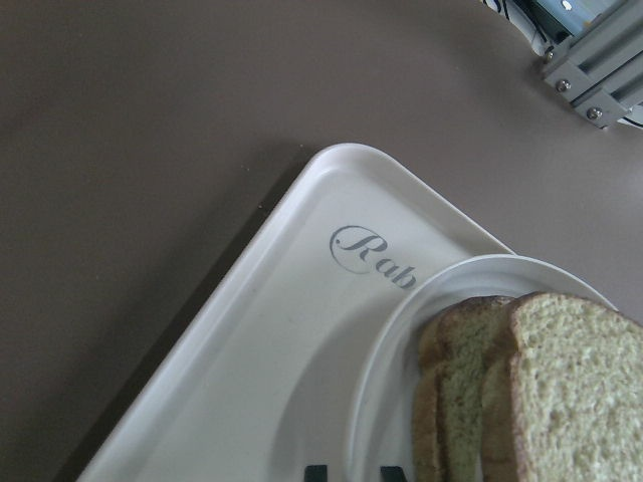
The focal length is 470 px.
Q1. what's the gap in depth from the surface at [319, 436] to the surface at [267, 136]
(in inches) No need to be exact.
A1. 2 inches

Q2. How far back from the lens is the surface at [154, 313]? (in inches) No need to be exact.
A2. 7 inches

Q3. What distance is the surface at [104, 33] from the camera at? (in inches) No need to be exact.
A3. 8 inches

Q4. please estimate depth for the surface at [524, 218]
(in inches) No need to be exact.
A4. 11 inches

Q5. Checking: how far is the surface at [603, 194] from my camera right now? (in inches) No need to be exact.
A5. 13 inches

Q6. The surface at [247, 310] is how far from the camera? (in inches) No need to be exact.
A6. 7 inches

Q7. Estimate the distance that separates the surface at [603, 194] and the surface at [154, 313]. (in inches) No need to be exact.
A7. 12 inches

